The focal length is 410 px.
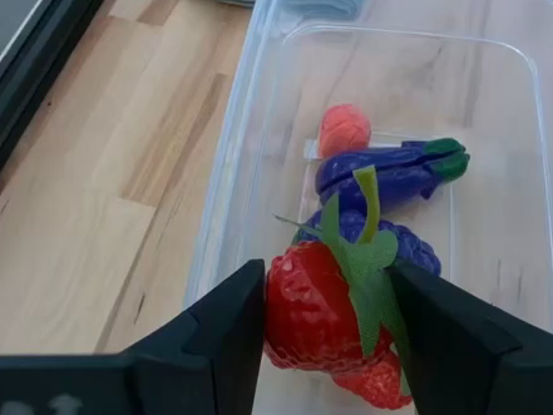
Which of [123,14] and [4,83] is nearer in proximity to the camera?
[4,83]

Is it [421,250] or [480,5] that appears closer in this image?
[421,250]

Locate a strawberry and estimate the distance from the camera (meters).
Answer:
(314, 306), 0.091 meters

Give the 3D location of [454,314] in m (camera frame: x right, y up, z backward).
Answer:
(0.031, -0.019, -0.070)

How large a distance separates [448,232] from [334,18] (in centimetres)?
15.3

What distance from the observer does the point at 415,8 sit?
0.842ft

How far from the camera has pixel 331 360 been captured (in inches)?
3.60

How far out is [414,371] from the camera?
0.086 meters

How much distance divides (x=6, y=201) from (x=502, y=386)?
248 mm

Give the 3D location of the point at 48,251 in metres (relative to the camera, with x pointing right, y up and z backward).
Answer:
(-0.118, -0.023, -0.213)

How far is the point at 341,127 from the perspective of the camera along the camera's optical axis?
0.203 m

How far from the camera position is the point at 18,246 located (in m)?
0.215

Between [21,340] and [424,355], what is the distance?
0.640 ft

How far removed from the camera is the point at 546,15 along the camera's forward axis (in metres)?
0.249

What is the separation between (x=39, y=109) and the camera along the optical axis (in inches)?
9.65

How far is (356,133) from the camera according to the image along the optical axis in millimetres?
204

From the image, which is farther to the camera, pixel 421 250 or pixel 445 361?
pixel 421 250

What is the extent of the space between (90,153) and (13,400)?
217mm
